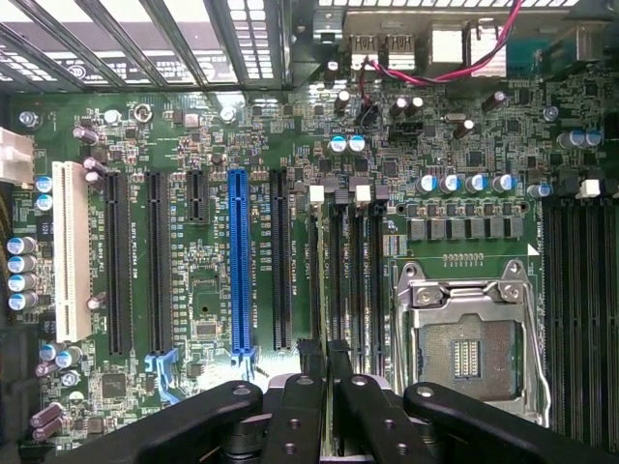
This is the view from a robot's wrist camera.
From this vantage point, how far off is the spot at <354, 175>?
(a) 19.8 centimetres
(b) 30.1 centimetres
a

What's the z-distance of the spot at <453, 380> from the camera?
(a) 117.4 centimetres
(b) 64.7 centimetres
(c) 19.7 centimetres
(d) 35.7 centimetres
c

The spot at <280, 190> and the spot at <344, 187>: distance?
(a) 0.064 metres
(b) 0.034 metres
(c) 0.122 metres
b

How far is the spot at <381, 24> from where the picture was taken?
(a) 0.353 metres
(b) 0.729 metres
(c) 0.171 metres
c

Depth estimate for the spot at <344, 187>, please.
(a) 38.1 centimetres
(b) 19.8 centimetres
b

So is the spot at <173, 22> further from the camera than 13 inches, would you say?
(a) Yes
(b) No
b

